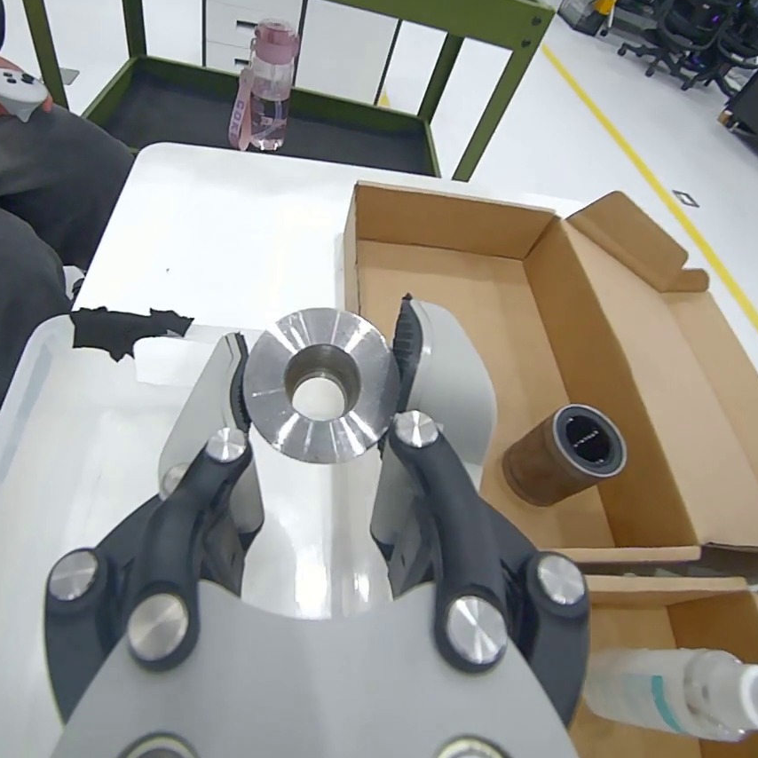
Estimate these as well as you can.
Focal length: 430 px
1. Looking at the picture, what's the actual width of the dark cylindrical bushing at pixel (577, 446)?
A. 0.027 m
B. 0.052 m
B.
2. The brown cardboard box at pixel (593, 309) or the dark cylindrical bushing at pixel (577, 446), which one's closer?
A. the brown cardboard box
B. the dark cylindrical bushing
B.
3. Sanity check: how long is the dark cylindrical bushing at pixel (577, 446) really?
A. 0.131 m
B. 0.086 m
B.
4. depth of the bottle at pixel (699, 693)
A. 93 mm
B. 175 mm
B.
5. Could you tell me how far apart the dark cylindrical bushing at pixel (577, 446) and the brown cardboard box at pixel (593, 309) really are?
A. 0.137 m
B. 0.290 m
A.
